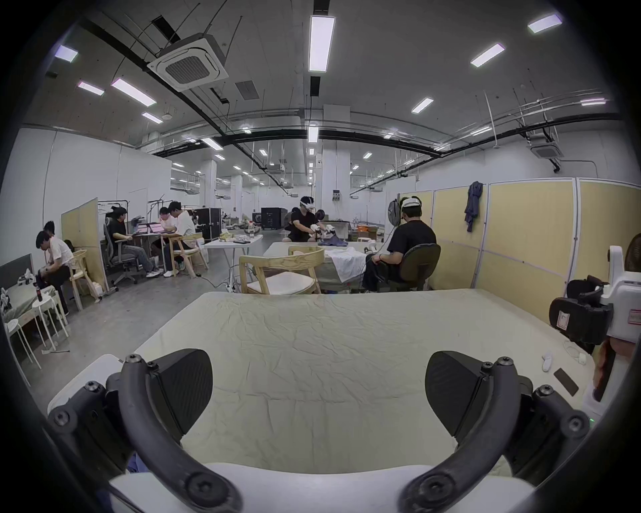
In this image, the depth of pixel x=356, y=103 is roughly 547.2 centimetres.
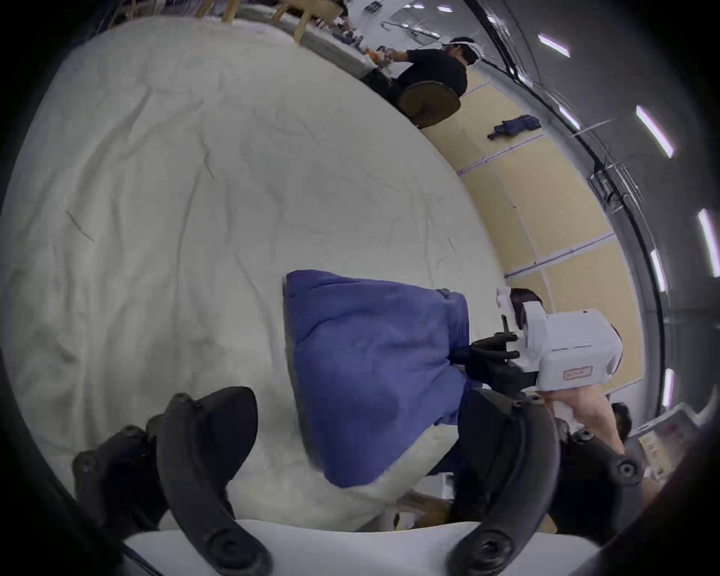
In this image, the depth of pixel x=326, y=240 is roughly 20.3 centimetres.
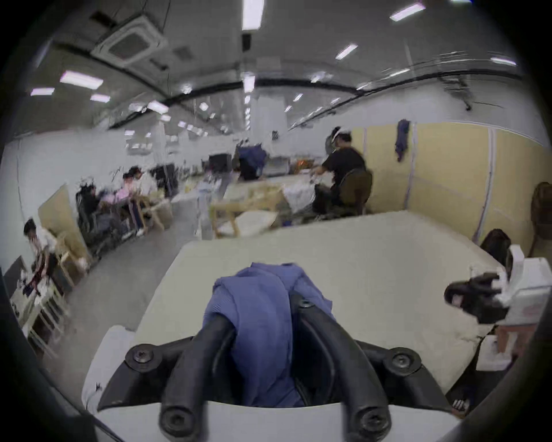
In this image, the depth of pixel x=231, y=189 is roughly 246.9 centimetres.
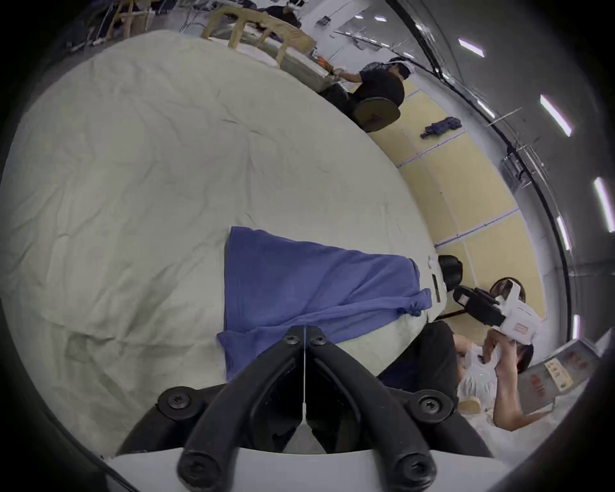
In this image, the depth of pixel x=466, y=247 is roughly 121.2 centimetres.
